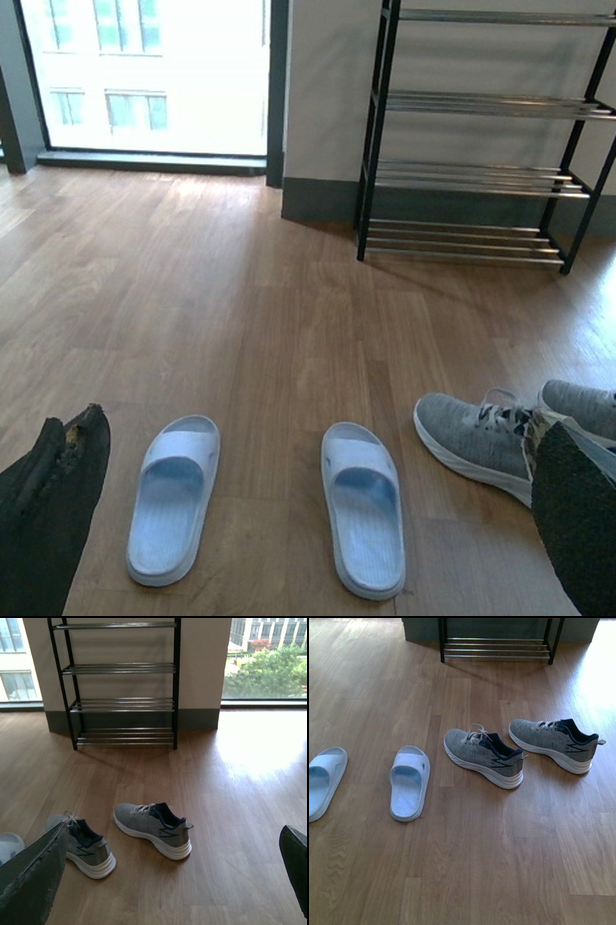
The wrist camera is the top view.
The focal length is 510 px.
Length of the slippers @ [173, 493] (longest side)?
0.235m or so.
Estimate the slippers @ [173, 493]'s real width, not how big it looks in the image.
Around 0.092m across.
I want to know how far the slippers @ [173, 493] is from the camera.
The depth is 0.646m.
